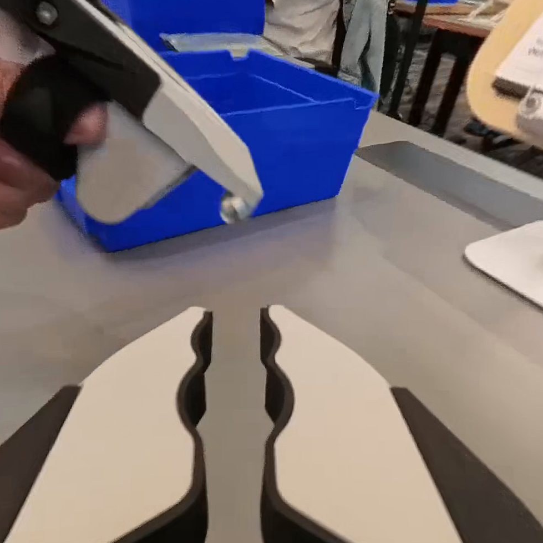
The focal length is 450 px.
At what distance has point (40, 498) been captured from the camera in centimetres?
6.2

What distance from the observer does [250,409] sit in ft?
0.828

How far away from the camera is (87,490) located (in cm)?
6.4

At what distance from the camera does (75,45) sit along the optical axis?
0.147 metres

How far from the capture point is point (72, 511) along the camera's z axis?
0.199 feet

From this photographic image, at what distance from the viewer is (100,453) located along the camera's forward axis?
7.1 centimetres

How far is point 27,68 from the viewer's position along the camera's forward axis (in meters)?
0.150
